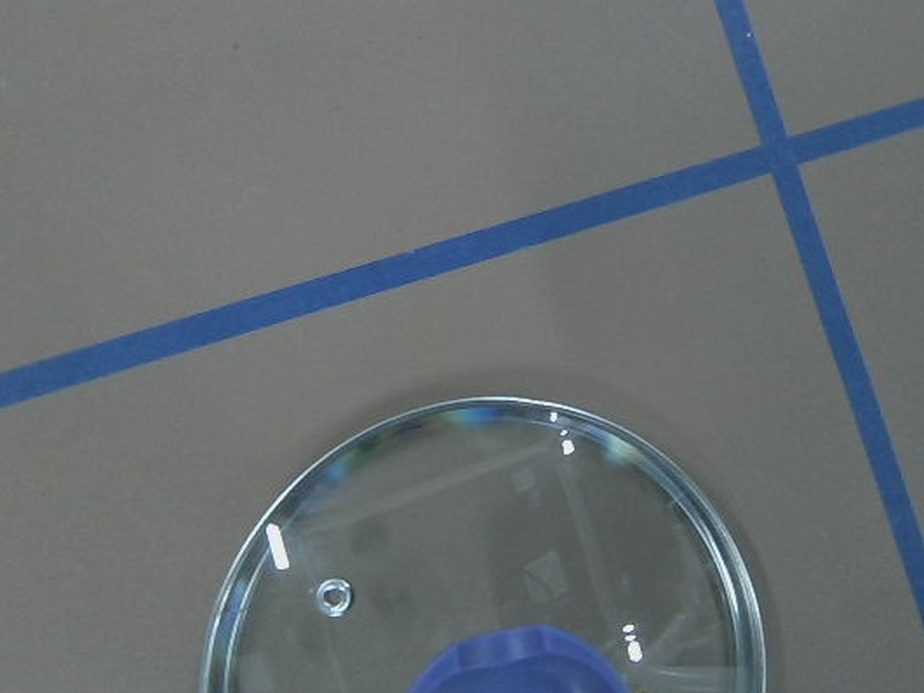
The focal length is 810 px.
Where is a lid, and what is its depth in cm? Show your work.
Pixel: (500, 504)
Edges: (228, 571), (749, 571)
Apparent span = 749 − 228 = 521 px
Actual span ≈ 16.5 cm
Depth = focal length × actual span ÷ apparent span = 810 × 16.5 ÷ 521 = 25.7 cm
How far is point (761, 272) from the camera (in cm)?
27.8
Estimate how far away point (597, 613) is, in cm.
26.2
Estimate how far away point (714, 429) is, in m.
0.27
